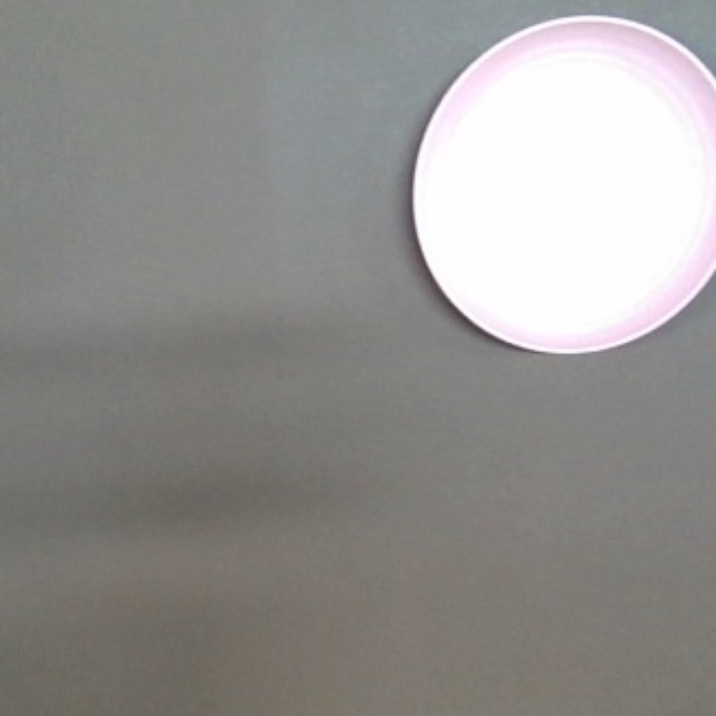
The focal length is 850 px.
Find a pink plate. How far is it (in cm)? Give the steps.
Location: (578, 168)
Edges: (457, 306), (700, 64)
Size in the image = √((700 − 457)² + (306 − 64)²) = 343 px
True size ≈ 19.8 cm
Depth = focal length × true size / size in the image = 850 × 19.8 / 343 = 49.1 cm
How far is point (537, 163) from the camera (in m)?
0.523
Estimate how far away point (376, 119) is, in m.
0.532
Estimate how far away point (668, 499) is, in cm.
58.3
